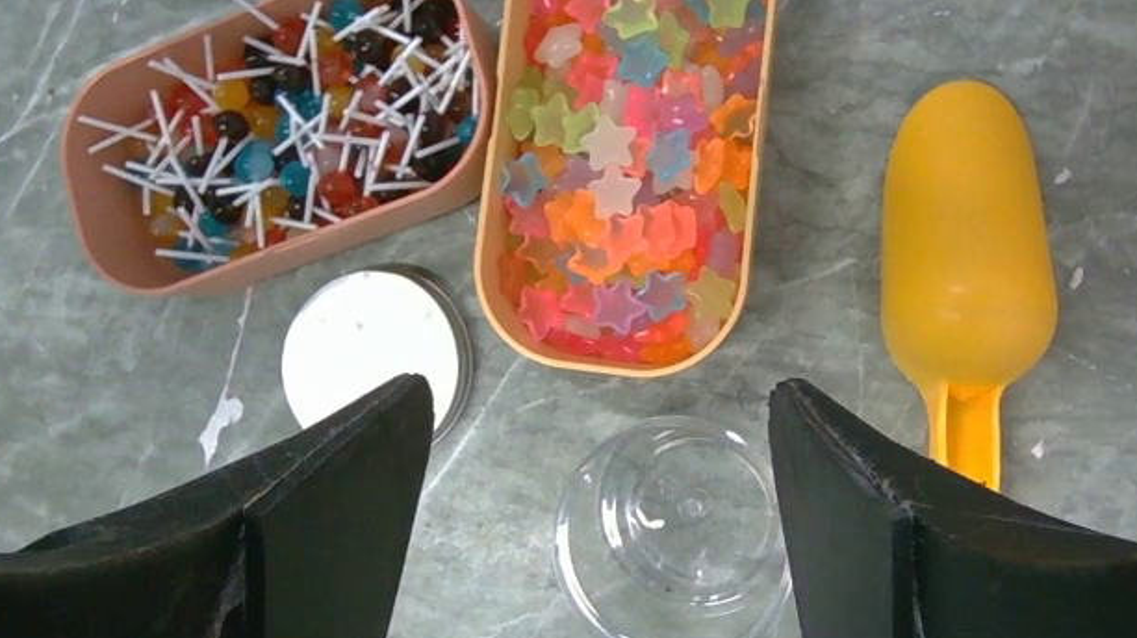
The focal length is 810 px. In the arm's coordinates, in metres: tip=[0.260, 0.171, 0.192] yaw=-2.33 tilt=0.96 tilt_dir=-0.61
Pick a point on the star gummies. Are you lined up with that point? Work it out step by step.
Star gummies: at (620, 138)
Where the gripper would land if lowered vertically: (715, 367)
Offset right in the picture ≈ -0.030 m
Offset up in the picture ≈ 0.087 m
Picture right, in the arm's axes = (cos(yaw), sin(yaw)) = (cos(-2.33), sin(-2.33)) = (-0.688, -0.725)
Picture up, in the arm's axes = (-sin(yaw), cos(yaw)) = (0.725, -0.688)
Move = offset right * picture right + offset up * picture up = -0.030 * (-0.688, -0.725) + 0.087 * (0.725, -0.688) = (0.084, -0.038) m
New position = tip + move = (0.260, 0.171) + (0.084, -0.038) = (0.344, 0.133) m
Length of the move = sqrt(0.084^2 + (-0.038)^2) = 0.092 m
Lined up (within 0.02 m)? 0.092 >= 0.02, so no
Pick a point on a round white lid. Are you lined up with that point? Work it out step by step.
Round white lid: at (371, 340)
Where the gripper would land if lowered vertically: (715, 367)
Offset right in the picture ≈ -0.145 m
Offset up in the picture ≈ 0.012 m
Picture right, in the arm's axes = (cos(yaw), sin(yaw)) = (cos(-2.33), sin(-2.33)) = (-0.688, -0.725)
Picture up, in the arm's axes = (-sin(yaw), cos(yaw)) = (0.725, -0.688)
Move = offset right * picture right + offset up * picture up = -0.145 * (-0.688, -0.725) + 0.012 * (0.725, -0.688) = (0.108, 0.097) m
New position = tip + move = (0.260, 0.171) + (0.108, 0.097) = (0.368, 0.268) m
Length of the move = sqrt(0.108^2 + 0.097^2) = 0.145 m
Lined up (within 0.02 m)? 0.145 >= 0.02, so no
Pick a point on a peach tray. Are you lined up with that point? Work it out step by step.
Peach tray: at (110, 247)
Where the gripper would land if lowered vertically: (715, 367)
Offset right in the picture ≈ -0.253 m
Offset up in the picture ≈ 0.050 m
Picture right, in the arm's axes = (cos(yaw), sin(yaw)) = (cos(-2.33), sin(-2.33)) = (-0.688, -0.725)
Picture up, in the arm's axes = (-sin(yaw), cos(yaw)) = (0.725, -0.688)
Move = offset right * picture right + offset up * picture up = -0.253 * (-0.688, -0.725) + 0.050 * (0.725, -0.688) = (0.210, 0.149) m
New position = tip + move = (0.260, 0.171) + (0.210, 0.149) = (0.470, 0.320) m
Length of the move = sqrt(0.210^2 + 0.149^2) = 0.257 m
Lined up (within 0.02 m)? 0.257 >= 0.02, so no
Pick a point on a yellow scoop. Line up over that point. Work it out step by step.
Yellow scoop: at (967, 260)
Where the gripper would land if lowered vertically: (715, 367)
Offset right in the picture ≈ 0.092 m
Offset up in the picture ≈ 0.038 m
Picture right, in the arm's axes = (cos(yaw), sin(yaw)) = (cos(-2.33), sin(-2.33)) = (-0.688, -0.725)
Picture up, in the arm's axes = (-sin(yaw), cos(yaw)) = (0.725, -0.688)
Move = offset right * picture right + offset up * picture up = 0.092 * (-0.688, -0.725) + 0.038 * (0.725, -0.688) = (-0.036, -0.093) m
New position = tip + move = (0.260, 0.171) + (-0.036, -0.093) = (0.224, 0.078) m
Length of the move = sqrt((-0.036)^2 + (-0.093)^2) = 0.100 m
Lined up before the move (within 0.02 m)? 0.100 >= 0.02, so no
